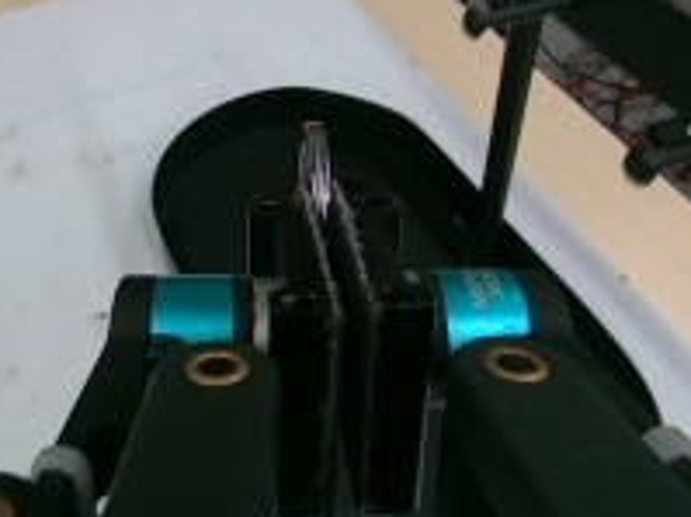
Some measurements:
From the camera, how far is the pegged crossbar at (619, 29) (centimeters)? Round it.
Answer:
22 cm
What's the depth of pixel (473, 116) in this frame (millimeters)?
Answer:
474 mm
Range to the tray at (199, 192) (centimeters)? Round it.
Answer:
42 cm
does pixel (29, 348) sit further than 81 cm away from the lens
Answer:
no
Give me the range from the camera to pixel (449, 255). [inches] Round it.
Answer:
16 in
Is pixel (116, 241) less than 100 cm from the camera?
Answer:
yes
